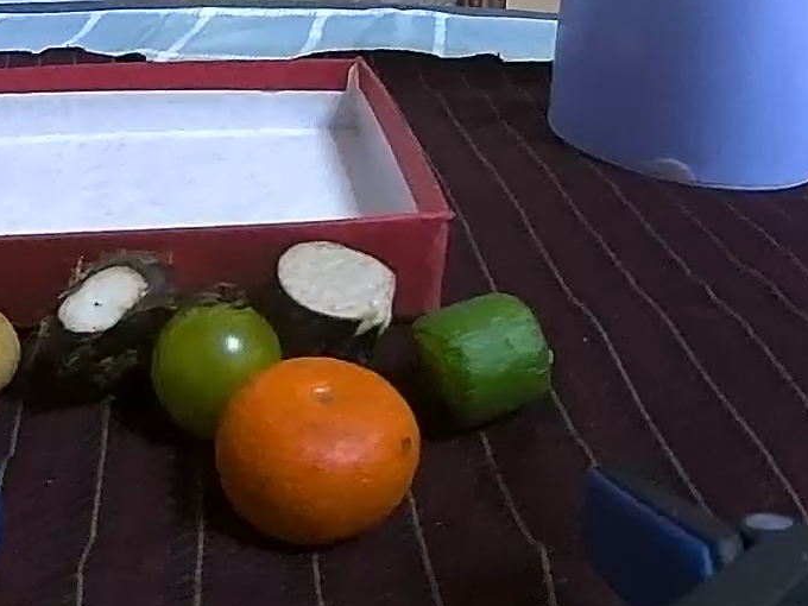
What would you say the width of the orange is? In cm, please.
4.3 cm

